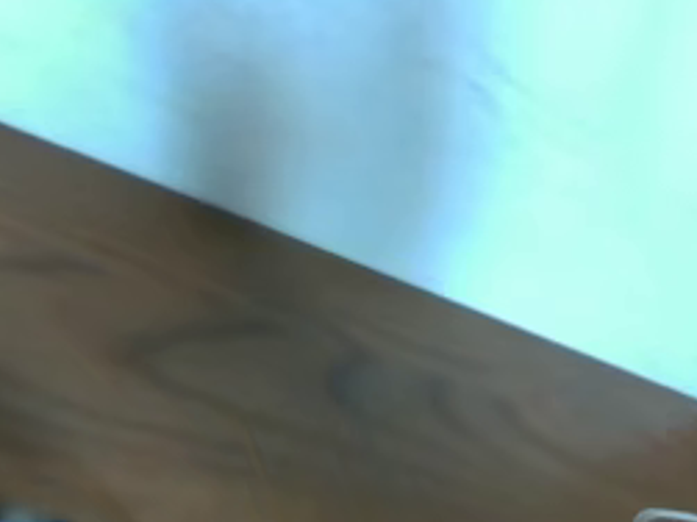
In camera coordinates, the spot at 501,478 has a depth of 0.584 metres.
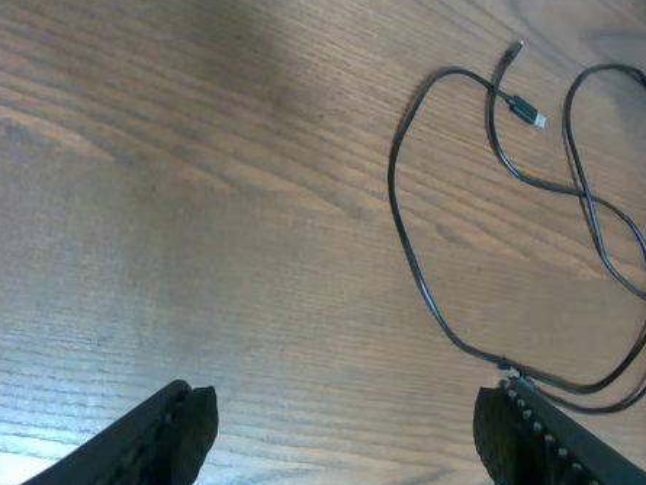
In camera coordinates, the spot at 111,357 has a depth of 0.291 metres.
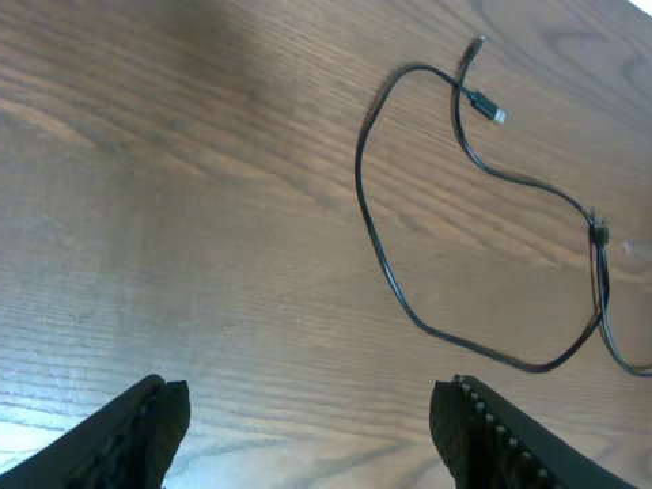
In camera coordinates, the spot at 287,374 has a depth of 0.333 metres.
